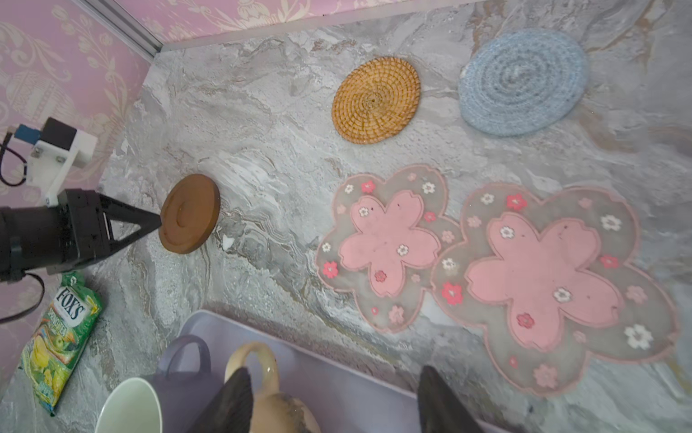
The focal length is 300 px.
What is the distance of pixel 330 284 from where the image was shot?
0.315m

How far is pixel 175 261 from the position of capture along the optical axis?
1.383 ft

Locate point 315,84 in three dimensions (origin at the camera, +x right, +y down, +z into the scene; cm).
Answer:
(-4.3, -16.7, 40.7)

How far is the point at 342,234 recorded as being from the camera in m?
0.325

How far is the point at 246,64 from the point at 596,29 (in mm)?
441

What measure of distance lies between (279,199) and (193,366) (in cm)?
21.0

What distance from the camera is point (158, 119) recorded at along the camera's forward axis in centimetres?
54.3

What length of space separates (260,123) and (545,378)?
15.98 inches

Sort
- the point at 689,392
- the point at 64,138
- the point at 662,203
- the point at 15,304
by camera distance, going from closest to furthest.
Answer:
the point at 689,392
the point at 662,203
the point at 64,138
the point at 15,304

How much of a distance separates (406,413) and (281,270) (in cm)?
17.9

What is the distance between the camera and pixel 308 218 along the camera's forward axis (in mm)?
350

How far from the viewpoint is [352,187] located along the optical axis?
336 millimetres

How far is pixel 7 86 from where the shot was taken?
1.593ft

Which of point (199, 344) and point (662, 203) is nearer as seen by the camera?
point (662, 203)

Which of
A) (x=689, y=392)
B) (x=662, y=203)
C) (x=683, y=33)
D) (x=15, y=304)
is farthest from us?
(x=15, y=304)

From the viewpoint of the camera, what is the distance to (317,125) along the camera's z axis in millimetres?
385

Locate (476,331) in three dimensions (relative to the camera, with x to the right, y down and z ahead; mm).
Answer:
(105, 87, 256)

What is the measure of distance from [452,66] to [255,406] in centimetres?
35.6

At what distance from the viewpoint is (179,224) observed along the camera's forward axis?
16.86 inches

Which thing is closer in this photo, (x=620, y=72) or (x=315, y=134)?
(x=620, y=72)

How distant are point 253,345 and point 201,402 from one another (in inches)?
3.33

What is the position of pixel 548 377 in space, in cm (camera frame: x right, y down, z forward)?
(14.5, 10.8, 22.9)
